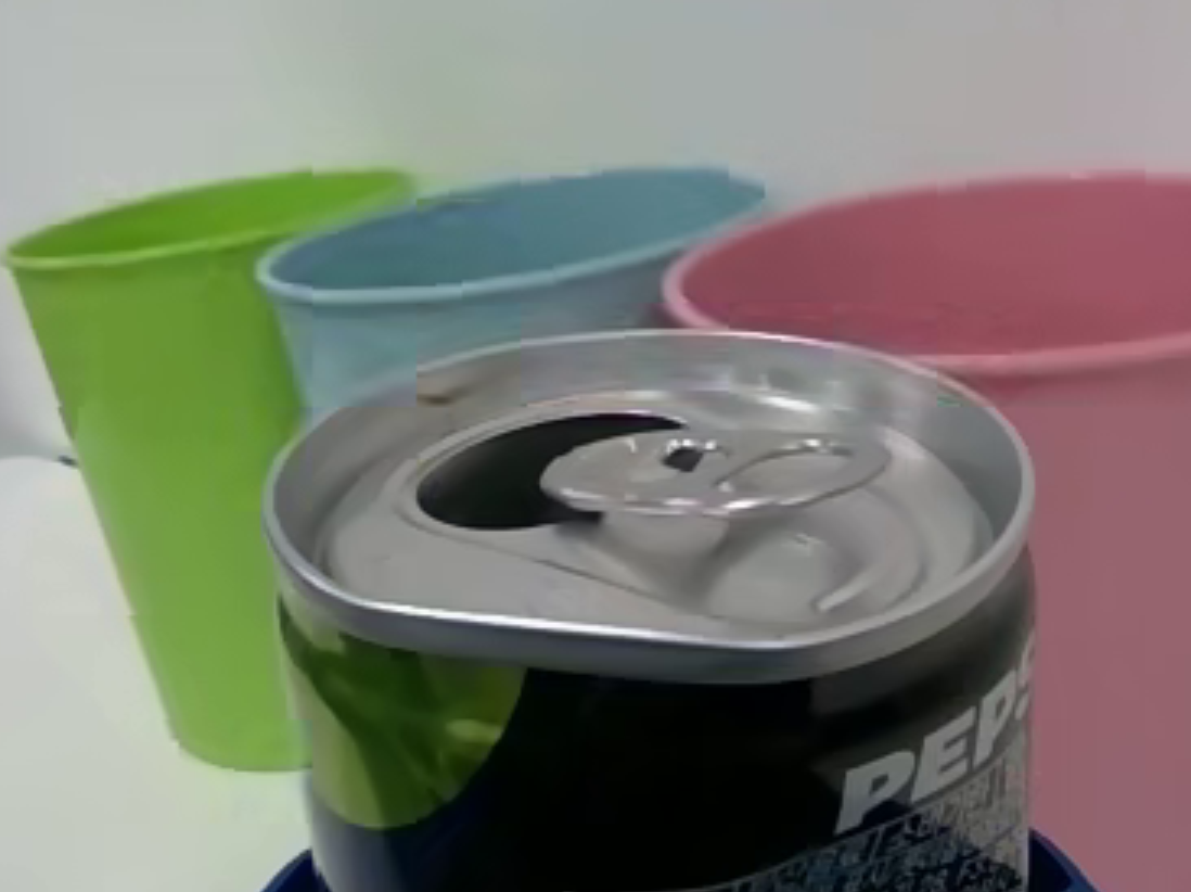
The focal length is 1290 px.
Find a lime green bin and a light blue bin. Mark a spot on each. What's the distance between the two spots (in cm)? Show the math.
Lime green bin: pixel (164, 359), depth ≈ 46.1 cm
Light blue bin: pixel (349, 310), depth ≈ 34.8 cm
Gap across the image ≈ 9.5 cm
Depth gap = 46.1 - 34.8 = 11.3 cm
Total distance = sqrt(gap across the image^2 + depth gap^2) = sqrt(9.5^2 + 11.3^2) = 14.8 cm
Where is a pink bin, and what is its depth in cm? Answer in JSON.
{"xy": [1189, 402], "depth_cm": 23.2}
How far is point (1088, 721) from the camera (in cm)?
26.3
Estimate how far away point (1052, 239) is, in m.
0.367
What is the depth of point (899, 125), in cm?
42.4
